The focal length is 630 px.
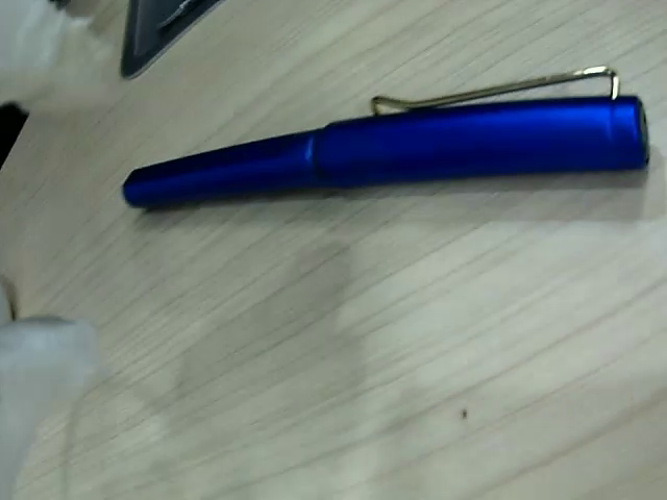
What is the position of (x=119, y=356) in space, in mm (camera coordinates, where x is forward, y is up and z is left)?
(153, -25, 65)

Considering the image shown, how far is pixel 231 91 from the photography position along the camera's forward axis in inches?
6.48

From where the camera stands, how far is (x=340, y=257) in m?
0.120

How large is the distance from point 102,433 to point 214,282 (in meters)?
0.055

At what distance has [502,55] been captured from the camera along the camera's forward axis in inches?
4.54

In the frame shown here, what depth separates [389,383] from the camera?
0.342 feet

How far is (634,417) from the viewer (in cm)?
7.9

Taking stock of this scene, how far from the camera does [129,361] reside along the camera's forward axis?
0.149 meters

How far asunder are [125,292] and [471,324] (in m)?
0.103

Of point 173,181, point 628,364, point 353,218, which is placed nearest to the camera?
point 628,364

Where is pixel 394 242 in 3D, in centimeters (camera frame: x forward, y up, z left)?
(11.4, 0.4, -0.6)

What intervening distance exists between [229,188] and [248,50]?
5.5 centimetres

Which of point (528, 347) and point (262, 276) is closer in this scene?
point (528, 347)

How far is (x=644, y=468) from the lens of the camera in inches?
2.94

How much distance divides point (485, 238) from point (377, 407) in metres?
0.034

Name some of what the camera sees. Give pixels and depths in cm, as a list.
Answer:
- silver clip (495, 91): 11.3 cm

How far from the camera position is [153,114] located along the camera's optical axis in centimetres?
18.8

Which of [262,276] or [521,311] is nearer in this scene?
[521,311]
